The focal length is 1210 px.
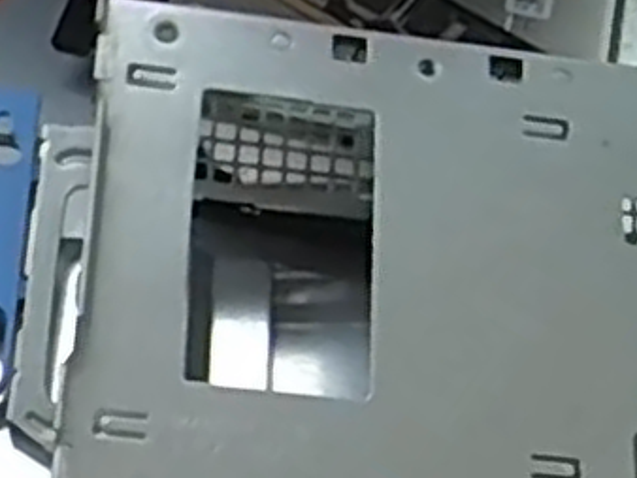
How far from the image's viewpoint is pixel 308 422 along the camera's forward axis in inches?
10.07

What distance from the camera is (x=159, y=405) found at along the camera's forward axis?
249 mm

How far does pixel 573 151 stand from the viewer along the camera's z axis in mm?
297

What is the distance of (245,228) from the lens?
326mm

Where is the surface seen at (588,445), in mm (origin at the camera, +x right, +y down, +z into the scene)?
(58, 45, 269)

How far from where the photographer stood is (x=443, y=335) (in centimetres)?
27.1

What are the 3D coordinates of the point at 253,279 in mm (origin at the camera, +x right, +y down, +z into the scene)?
(-17, 11, 321)

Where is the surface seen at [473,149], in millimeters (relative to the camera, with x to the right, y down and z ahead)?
(36, -21, 292)

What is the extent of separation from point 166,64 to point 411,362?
0.088 m

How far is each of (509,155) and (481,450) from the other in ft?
0.239

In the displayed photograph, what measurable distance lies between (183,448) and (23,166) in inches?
3.63

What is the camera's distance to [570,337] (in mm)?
279

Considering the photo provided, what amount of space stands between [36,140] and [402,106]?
9.1 cm

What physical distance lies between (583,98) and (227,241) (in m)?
0.096

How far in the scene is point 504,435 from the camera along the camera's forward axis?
0.869 feet

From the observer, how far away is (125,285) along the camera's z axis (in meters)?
0.258

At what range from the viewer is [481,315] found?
27.6 cm
